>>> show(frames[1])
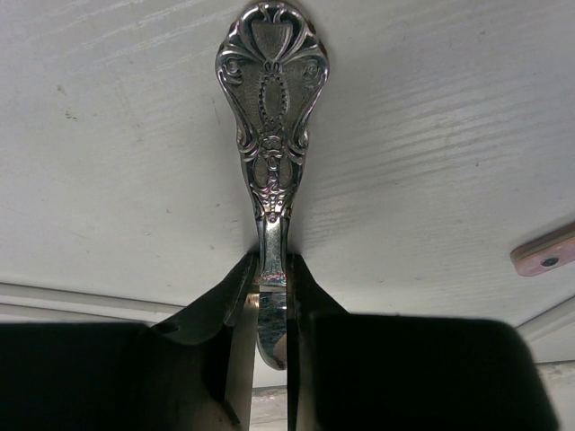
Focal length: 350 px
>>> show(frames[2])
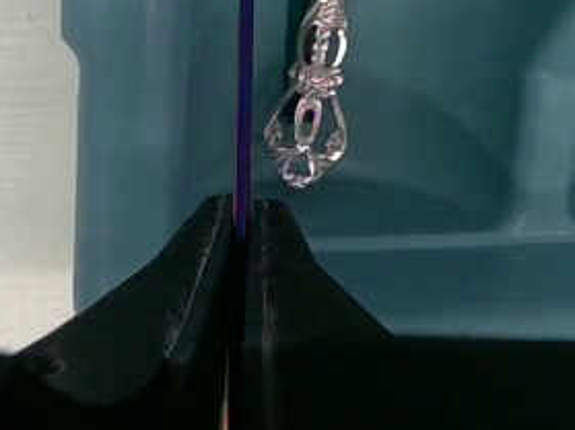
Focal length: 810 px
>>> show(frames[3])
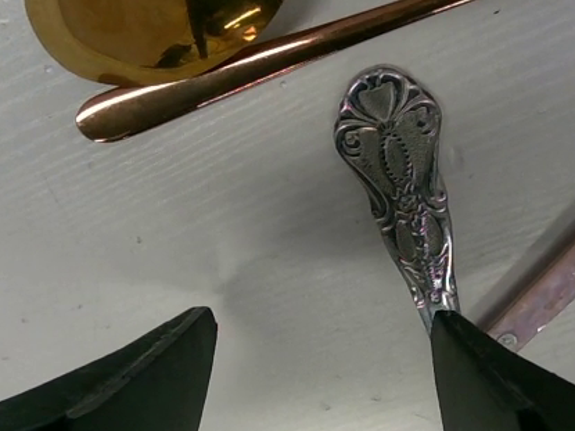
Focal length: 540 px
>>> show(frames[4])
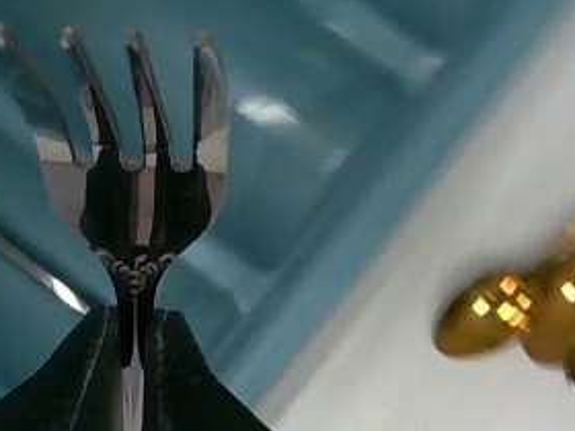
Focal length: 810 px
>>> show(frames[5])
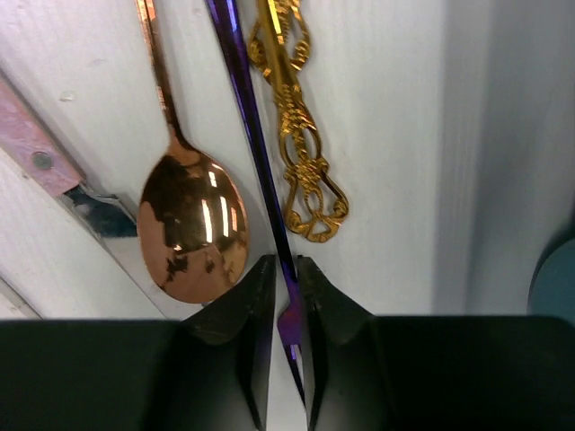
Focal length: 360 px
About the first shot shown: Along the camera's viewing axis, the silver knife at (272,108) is 0.090 m out.
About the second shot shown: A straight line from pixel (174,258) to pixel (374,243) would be 0.125 m long.
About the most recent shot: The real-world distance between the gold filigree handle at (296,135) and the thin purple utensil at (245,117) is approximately 0.019 m.
